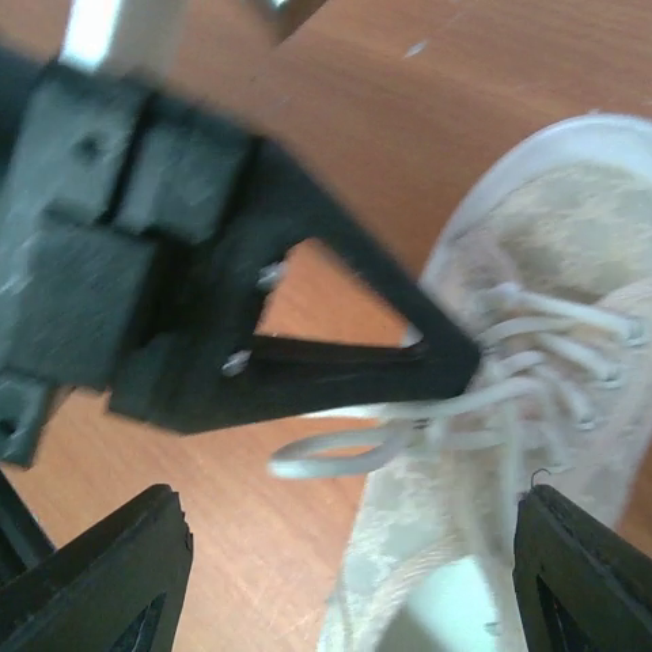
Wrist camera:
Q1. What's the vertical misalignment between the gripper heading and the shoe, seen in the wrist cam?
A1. 8 mm up

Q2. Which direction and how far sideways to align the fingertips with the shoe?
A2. 79 mm to the right

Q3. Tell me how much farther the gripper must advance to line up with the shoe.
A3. about 113 mm

